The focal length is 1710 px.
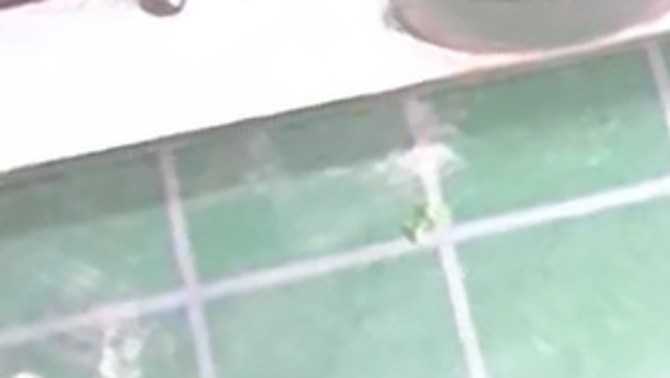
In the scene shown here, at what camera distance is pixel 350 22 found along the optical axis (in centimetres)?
31.1

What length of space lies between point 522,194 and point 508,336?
2.8cm

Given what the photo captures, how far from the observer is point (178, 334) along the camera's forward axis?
1.040ft

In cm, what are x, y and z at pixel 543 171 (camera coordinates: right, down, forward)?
(4.0, -0.3, 32.2)

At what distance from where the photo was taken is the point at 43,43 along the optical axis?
0.314 meters

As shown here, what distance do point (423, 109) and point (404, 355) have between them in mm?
48

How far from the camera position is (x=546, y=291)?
31.4 centimetres

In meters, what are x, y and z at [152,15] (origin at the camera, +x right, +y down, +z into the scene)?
(-0.033, -0.032, 0.316)

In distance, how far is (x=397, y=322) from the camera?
0.315 metres

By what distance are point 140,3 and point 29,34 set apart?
2.1 cm

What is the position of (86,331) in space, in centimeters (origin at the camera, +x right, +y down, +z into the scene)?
(-4.5, 2.6, 31.7)

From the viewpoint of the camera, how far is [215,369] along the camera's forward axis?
0.315 metres

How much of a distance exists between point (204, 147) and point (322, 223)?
1.04 inches

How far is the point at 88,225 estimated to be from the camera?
1.066 feet

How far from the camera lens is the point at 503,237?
1.044 ft

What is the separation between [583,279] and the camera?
12.36 inches

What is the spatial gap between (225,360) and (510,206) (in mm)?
60

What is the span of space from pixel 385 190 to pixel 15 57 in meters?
0.072
